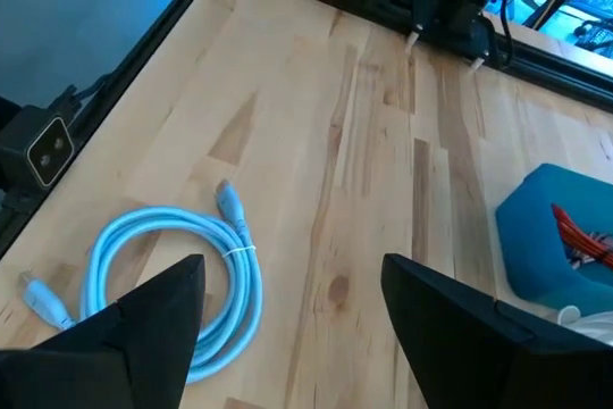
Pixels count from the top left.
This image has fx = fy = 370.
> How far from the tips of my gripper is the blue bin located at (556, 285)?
Roughly 31.0 centimetres.
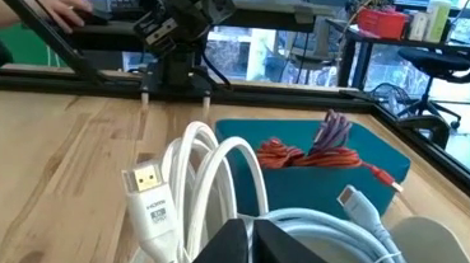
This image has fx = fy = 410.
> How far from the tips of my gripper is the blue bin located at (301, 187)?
Roughly 27.7 centimetres.
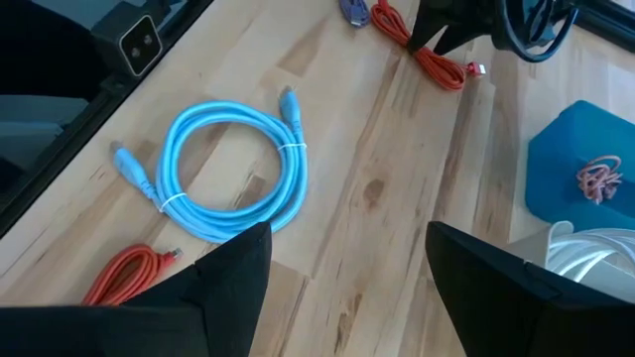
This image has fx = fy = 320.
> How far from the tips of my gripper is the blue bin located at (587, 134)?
Roughly 39.2 centimetres.
